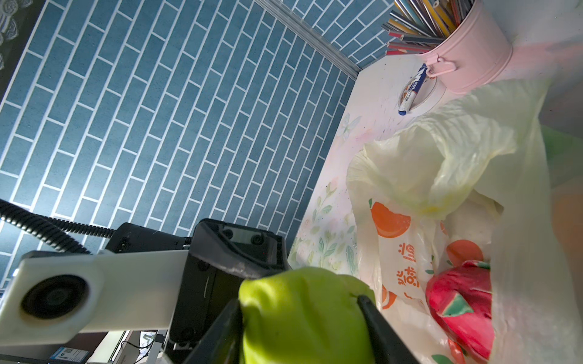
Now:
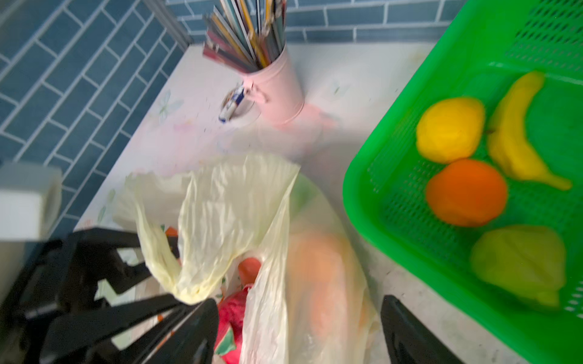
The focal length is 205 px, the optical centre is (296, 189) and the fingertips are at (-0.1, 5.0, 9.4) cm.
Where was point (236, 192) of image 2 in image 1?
[476, 109]
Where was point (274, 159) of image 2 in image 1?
[506, 83]
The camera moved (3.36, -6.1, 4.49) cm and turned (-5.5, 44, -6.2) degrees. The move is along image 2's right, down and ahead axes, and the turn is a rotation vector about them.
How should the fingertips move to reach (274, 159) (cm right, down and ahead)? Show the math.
Same point in image 1: (506, 83)
Lens distortion: small
Corrected for the turn = (506, 83) rotated by (5.5, -44, 6.2) degrees = (312, 105)
Shift in y = 105 - 159 = -54 px
Pixels from centre = 105 - 189 = -84 px
Depth = (focal length * move down - pixels from centre * move ahead) / shift = (205 * (-6.1) - (-84) * 4.49) / (-54) = (-1250.5 - (-377.16)) / (-54) = -873.34 / (-54) = 16.2 cm
Right of the camera = (x - centre x) * depth / focal length = (274 - 296) * 16.2 / 205 = -1.7 cm
Down from the camera = (y - centre y) * depth / focal length = (159 - 189) * 16.2 / 205 = -2.4 cm
From the fingertips = (right, down, depth) - fingertips = (-1.7, -2.4, 16.2) - (-0.1, 5.0, 9.4) = (-1.6, -7.4, 6.8) cm
Would closing now pinch that exact spot? no
